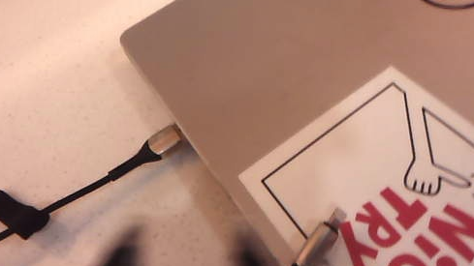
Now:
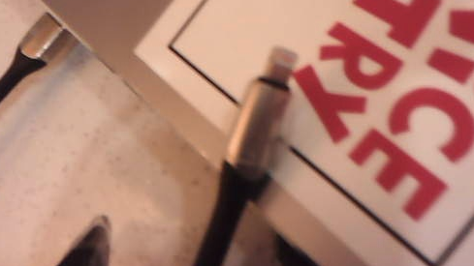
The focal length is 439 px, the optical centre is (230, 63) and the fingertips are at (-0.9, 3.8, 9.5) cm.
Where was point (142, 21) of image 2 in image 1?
[246, 158]
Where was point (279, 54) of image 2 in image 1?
[338, 212]
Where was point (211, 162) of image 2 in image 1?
[279, 262]
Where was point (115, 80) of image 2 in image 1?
[204, 184]
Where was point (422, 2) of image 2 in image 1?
[417, 206]
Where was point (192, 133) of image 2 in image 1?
[269, 241]
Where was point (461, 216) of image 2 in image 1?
out of view
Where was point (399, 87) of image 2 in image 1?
[397, 250]
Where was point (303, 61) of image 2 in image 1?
[347, 219]
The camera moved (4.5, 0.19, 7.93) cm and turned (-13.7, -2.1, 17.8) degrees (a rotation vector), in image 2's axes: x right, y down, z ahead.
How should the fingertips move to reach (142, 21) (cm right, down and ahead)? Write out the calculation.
In image 1: (246, 158)
Lens distortion: small
With the camera's turn undone = (246, 158) rotated by (13.7, 2.1, -17.8) degrees = (273, 42)
Parallax in x = 273 − 142 = 131 px
Pixels from centre = 273 − 230 = 43 px
Depth = (focal length × move right − pixels from centre × move ahead) ÷ parallax = (439 × 4.5 − 43 × 7.93) ÷ 131 = (1975.5 − 340.99) ÷ 131 = 1634.51 ÷ 131 = 12.5 cm
Right of the camera = (x − centre x) × depth ÷ focal length = (142 − 230) × 12.5 ÷ 439 = -2.5 cm
Down from the camera = (y − centre y) × depth ÷ focal length = (21 − 63) × 12.5 ÷ 439 = -1.2 cm
Offset = (right, down, depth) − fingertips = (-2.5, -1.2, 12.5) − (-0.9, 3.8, 9.5) = (-1.6, -5.0, 3.0) cm
Would closing now pinch that exact spot? no
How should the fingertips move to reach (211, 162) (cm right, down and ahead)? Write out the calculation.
In image 1: (279, 262)
Lens distortion: small
With the camera's turn undone = (279, 262) rotated by (13.7, 2.1, -17.8) degrees = (331, 124)
Parallax in x = 331 − 211 = 120 px
Pixels from centre = 331 − 230 = 101 px
Depth = (focal length × move right − pixels from centre × move ahead) ÷ parallax = (439 × 4.5 − 101 × 7.93) ÷ 120 = (1975.5 − 800.93) ÷ 120 = 1174.57 ÷ 120 = 9.8 cm
Right of the camera = (x − centre x) × depth ÷ focal length = (211 − 230) × 9.8 ÷ 439 = -0.4 cm
Down from the camera = (y − centre y) × depth ÷ focal length = (162 − 63) × 9.8 ÷ 439 = 2.2 cm
Offset = (right, down, depth) − fingertips = (-0.4, 2.2, 9.8) − (-0.9, 3.8, 9.5) = (0.5, -1.6, 0.3) cm
Would closing now pinch that exact spot? maybe
